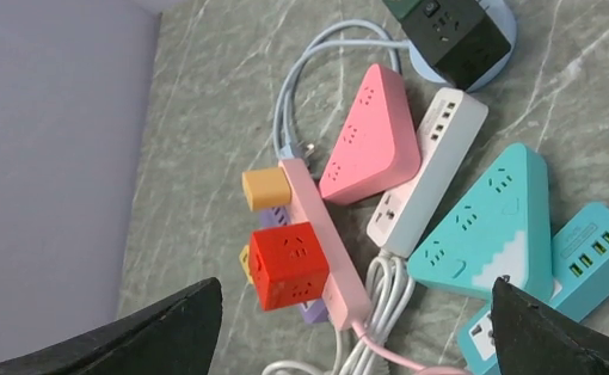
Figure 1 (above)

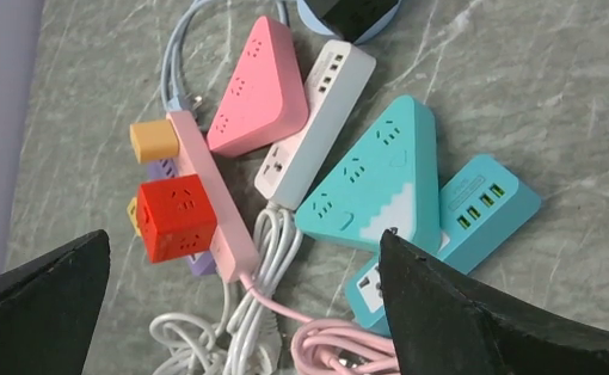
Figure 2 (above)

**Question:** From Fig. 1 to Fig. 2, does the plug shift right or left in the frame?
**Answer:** Left.

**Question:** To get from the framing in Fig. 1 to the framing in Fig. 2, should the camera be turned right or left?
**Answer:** Right.

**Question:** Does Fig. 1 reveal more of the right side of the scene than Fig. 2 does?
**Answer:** No.

